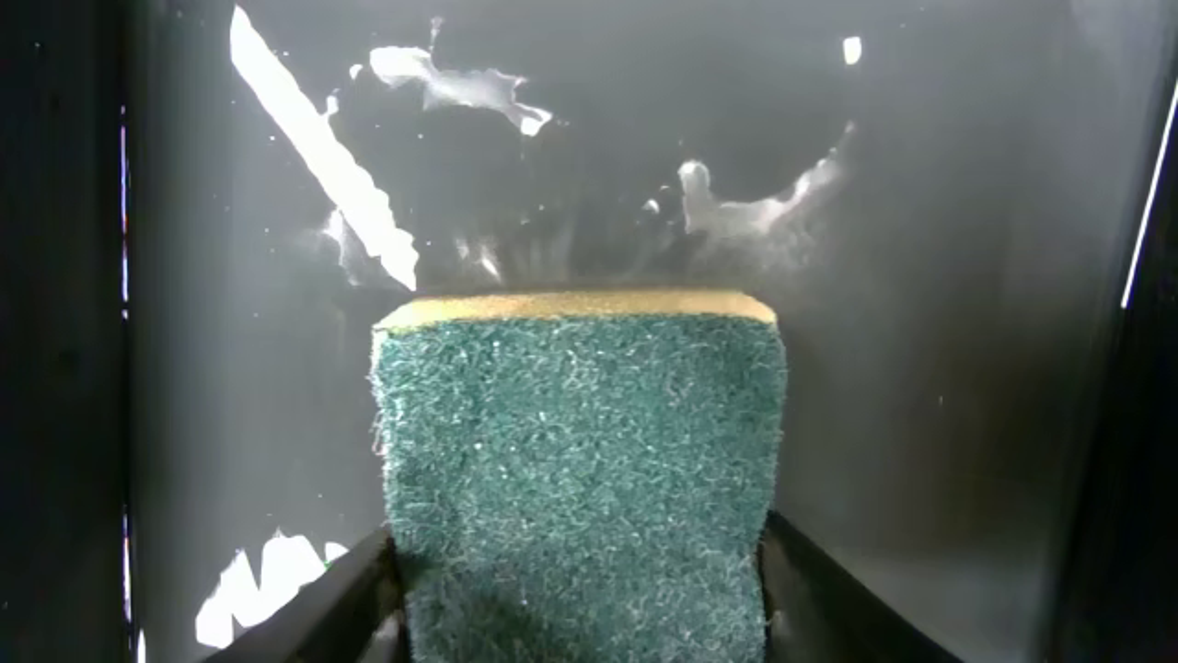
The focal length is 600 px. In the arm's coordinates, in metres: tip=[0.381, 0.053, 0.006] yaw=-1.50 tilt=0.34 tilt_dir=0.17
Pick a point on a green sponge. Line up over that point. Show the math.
Green sponge: pixel (582, 406)
Where the gripper would land: (583, 543)
Offset right in the picture: about 0.000 m
Offset up in the picture: about 0.026 m
Picture right, in the arm's axes = (cos(yaw), sin(yaw)) = (cos(-1.50), sin(-1.50)) = (0.071, -0.997)
Picture up, in the arm's axes = (-sin(yaw), cos(yaw)) = (0.997, 0.071)
Move = offset right * picture right + offset up * picture up = 0.000 * (0.071, -0.997) + 0.026 * (0.997, 0.071) = (0.026, 0.002) m
New position = tip + move = (0.381, 0.053) + (0.026, 0.002) = (0.407, 0.055) m
Length of the move = sqrt(0.026^2 + 0.002^2) = 0.026 m
Already lined up (within 0.02 m)? 0.026 >= 0.02, so no
